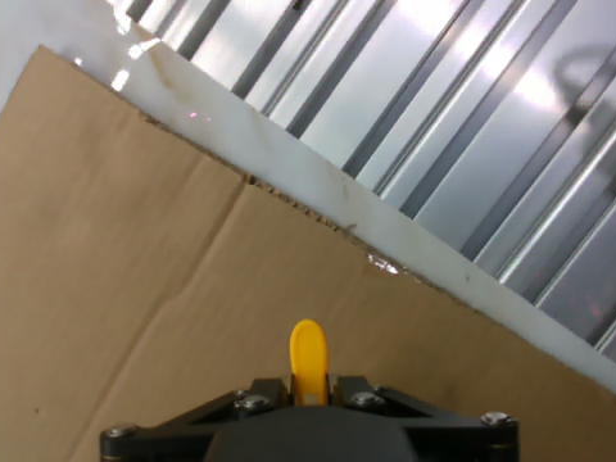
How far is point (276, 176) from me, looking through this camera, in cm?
33.4 centimetres
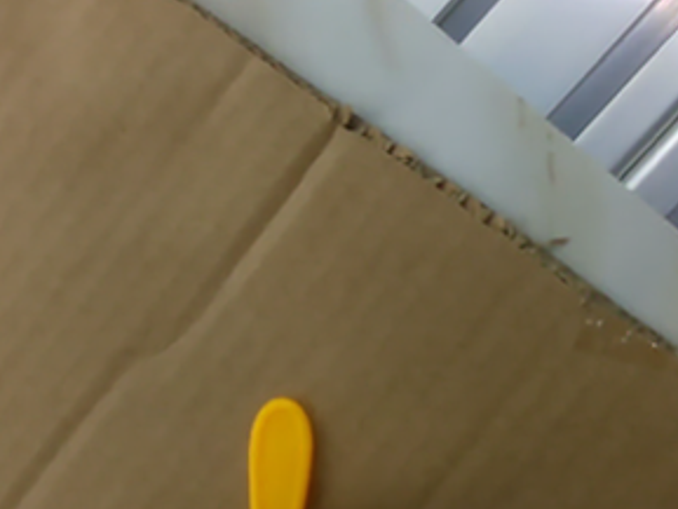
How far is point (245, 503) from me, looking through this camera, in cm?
28.7 centimetres
